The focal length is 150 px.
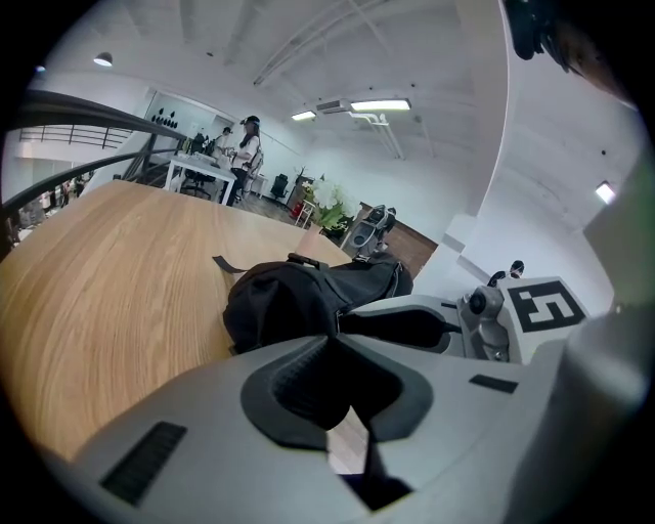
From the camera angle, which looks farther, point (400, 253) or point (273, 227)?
point (400, 253)

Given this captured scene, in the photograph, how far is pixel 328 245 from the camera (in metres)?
0.918

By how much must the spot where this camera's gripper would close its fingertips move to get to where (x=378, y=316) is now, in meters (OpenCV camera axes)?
(0.037, -0.003, 0.020)

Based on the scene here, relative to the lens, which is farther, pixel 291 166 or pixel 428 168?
pixel 291 166

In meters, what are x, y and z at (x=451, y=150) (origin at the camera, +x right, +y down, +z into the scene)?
(2.391, -2.120, 2.119)

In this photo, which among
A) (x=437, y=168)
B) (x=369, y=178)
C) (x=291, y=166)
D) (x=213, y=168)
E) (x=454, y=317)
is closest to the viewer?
(x=454, y=317)

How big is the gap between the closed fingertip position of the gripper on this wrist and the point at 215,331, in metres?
0.184

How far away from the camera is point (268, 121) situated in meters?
3.811

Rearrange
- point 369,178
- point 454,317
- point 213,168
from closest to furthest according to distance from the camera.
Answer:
point 454,317
point 213,168
point 369,178

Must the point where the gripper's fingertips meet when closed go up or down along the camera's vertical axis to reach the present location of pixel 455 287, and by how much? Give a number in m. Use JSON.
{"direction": "down", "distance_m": 0.398}

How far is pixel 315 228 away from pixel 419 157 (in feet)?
11.861

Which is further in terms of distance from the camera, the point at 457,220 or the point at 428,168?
the point at 428,168

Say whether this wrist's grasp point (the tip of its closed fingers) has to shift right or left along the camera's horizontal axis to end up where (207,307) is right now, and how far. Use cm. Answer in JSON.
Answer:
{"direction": "left", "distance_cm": 19.5}

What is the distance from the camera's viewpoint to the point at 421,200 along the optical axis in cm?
267.8

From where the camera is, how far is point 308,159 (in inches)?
187.81

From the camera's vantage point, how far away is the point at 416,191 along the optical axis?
2.743 meters

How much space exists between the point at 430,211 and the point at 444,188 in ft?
1.779

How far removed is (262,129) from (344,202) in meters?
5.769

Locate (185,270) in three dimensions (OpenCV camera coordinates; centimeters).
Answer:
(-26.2, 1.9, 22.5)

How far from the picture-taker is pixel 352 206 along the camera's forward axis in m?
0.436

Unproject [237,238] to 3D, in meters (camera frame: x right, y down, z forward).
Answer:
(-0.274, -0.066, 0.430)

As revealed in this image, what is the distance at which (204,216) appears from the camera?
0.424 metres

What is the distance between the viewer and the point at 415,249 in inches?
109.52

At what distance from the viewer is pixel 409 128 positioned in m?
2.262

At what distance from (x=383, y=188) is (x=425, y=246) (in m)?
1.569

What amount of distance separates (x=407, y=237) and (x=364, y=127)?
2.887m

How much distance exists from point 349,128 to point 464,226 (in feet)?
11.963
